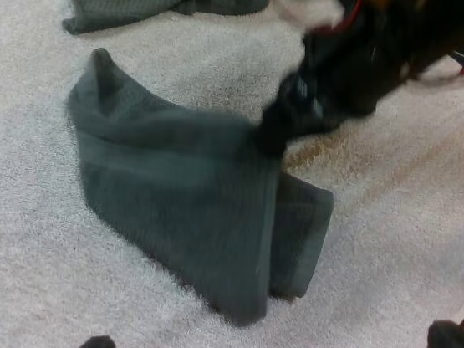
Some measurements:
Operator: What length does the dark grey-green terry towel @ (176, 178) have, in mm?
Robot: 232 mm
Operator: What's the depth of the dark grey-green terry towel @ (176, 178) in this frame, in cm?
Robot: 39.0 cm
